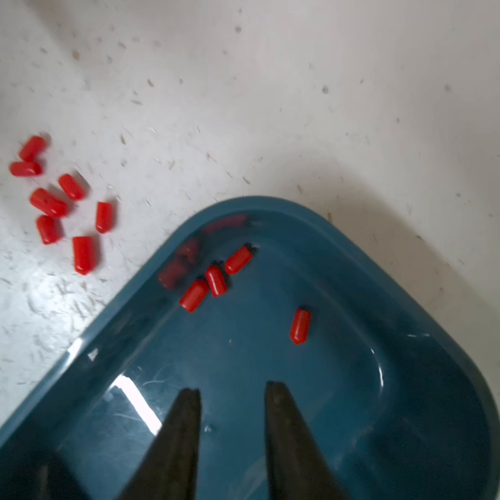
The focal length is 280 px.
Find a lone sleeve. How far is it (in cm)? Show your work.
Position in the image: (299, 326)
Edges: (296, 344), (304, 310)
Size in the image = √((304 − 296)² + (344 − 310)²) = 35 px
Actual size ≈ 2.1 cm
Depth = focal length × actual size / size in the image = 280 × 2.1 / 35 = 16.8 cm
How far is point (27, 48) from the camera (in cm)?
19.2
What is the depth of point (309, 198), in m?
0.186
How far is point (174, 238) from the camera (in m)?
0.121
